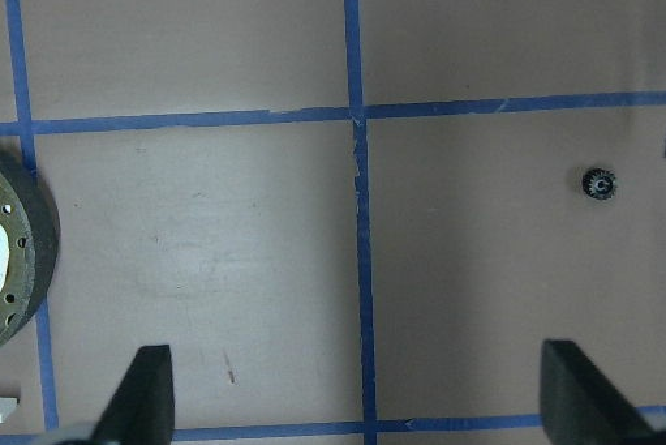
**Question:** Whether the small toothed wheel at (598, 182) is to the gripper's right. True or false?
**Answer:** True.

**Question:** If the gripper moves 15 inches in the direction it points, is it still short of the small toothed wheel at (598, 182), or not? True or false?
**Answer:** False.

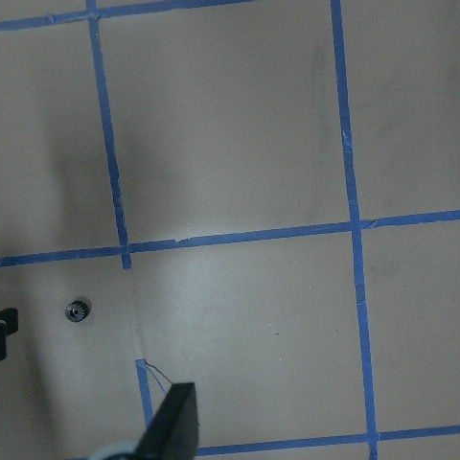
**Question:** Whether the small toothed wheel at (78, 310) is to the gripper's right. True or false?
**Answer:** False.

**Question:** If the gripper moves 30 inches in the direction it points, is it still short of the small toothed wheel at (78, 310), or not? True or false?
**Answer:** False.

